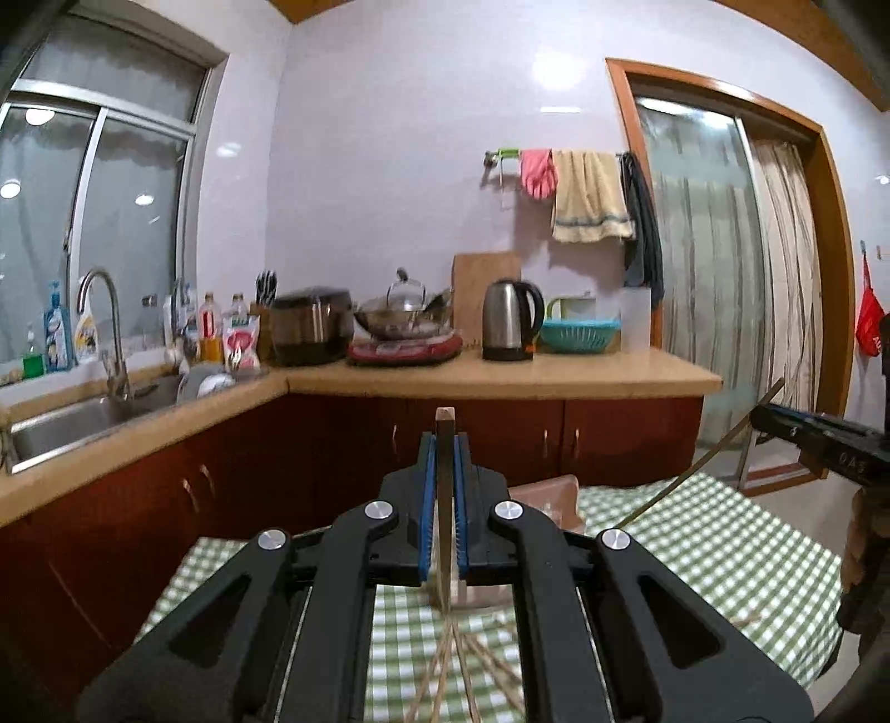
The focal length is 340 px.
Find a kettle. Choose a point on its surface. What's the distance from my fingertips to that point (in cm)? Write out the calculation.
Where the fingertips would meet: at (444, 449), depth ≈ 13.1 cm
Kettle: at (508, 327), depth ≈ 93.1 cm
Forward = object depth - fingertip depth = 93.1 - 13.1 = 80.0 cm
Right of the fingertips ≈ 17.3 cm
Down from the fingertips ≈ -12.3 cm
Straight-line distance = √(forward² + right² + down²) = √(80.0² + 17.3² + (-12.3)²) = 82.8 cm
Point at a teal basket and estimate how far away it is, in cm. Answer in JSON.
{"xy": [563, 335], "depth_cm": 98.7}
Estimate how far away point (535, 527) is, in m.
0.068
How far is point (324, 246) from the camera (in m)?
1.393
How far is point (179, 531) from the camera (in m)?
0.458
